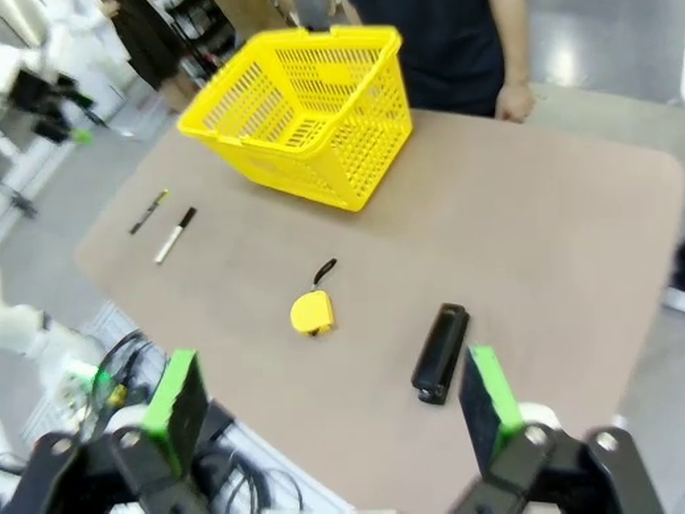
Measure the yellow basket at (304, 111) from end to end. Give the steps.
Real size: about 32.2 cm
Opposite edges: (258, 183), (359, 27)
Size in the image = sqrt((359 - 258)^2 + (183 - 27)^2) = 186 px
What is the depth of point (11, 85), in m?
0.561
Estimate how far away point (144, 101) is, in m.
3.704
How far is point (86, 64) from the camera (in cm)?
355.8
